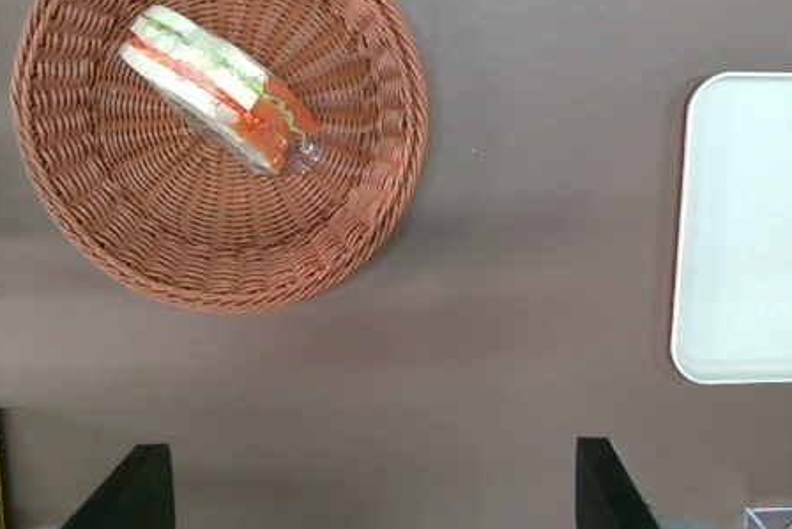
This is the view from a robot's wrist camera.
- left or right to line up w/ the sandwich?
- Left, I think.
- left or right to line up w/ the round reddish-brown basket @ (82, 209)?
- Left, I think.
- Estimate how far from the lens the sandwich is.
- It's 43.2 centimeters away.
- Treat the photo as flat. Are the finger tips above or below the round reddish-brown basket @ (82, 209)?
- The finger tips appear below the round reddish-brown basket @ (82, 209) in the photo.
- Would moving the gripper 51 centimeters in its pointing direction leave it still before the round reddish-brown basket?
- no
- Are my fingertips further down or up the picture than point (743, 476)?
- The fingertips are further up in the picture.
